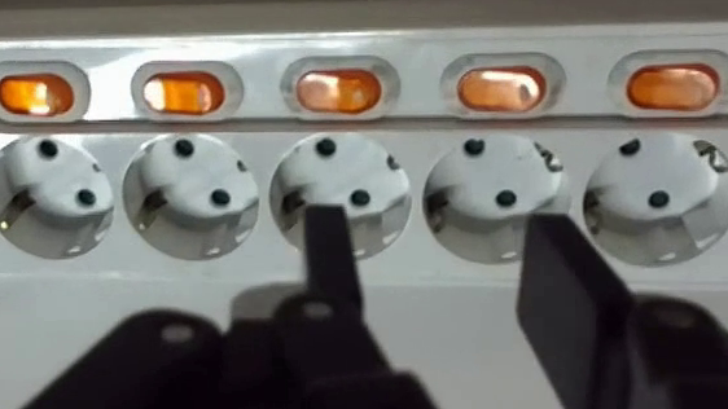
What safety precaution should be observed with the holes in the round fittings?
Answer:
Never insert metal objects
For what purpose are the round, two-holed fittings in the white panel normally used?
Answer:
Supplying power to electrical plugs
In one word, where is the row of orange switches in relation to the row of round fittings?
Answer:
Above
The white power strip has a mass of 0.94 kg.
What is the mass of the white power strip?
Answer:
The mass of the white power strip is 0.94 kg.
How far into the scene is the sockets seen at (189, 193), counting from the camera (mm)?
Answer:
280 mm
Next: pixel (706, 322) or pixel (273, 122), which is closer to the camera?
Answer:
pixel (706, 322)
